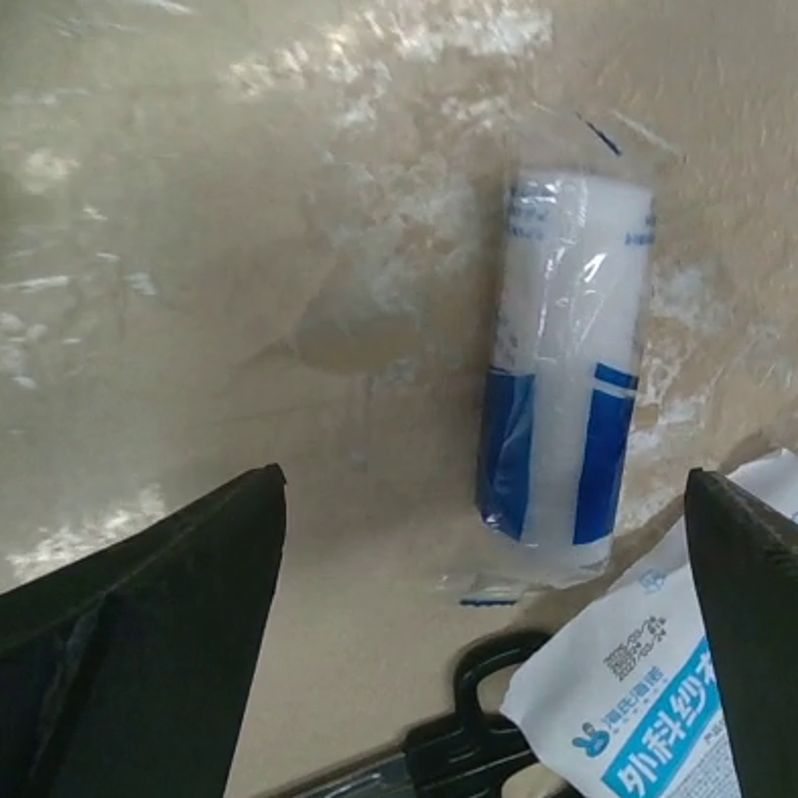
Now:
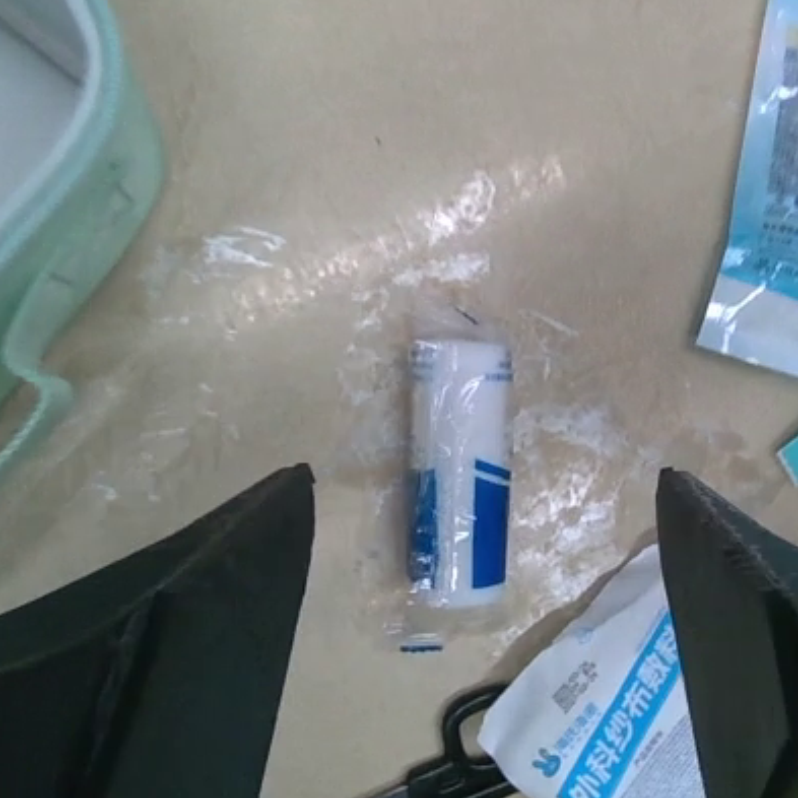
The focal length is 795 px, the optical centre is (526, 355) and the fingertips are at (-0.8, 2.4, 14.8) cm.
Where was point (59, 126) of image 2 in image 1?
out of view
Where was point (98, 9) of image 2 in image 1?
out of view
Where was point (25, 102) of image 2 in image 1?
out of view
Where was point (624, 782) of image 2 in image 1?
[689, 762]
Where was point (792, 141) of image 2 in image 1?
out of view
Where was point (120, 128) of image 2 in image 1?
out of view
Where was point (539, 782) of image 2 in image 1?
[579, 763]
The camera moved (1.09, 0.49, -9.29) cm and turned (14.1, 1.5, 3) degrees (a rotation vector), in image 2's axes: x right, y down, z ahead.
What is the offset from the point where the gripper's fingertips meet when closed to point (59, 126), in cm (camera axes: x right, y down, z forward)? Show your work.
Match in image 1: out of view, so can't triangulate
Depth ≈ 22.9 cm
Right of the camera ≈ -13.6 cm
Down from the camera ≈ -6.7 cm
From the fingertips = (right, down, depth) - fingertips = (-13.6, -6.7, 22.9) - (-0.8, 2.4, 14.8) = (-12.8, -9.1, 8.1) cm
If I closed now, would that point be between the fingertips? no
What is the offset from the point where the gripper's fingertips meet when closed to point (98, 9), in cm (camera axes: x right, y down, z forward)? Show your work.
Match in image 1: out of view, so can't triangulate
Depth ≈ 16.5 cm
Right of the camera ≈ -9.0 cm
Down from the camera ≈ -7.3 cm
From the fingertips = (right, down, depth) - fingertips = (-9.0, -7.3, 16.5) - (-0.8, 2.4, 14.8) = (-8.2, -9.7, 1.7) cm
If I closed now, would that point be between the fingertips? no
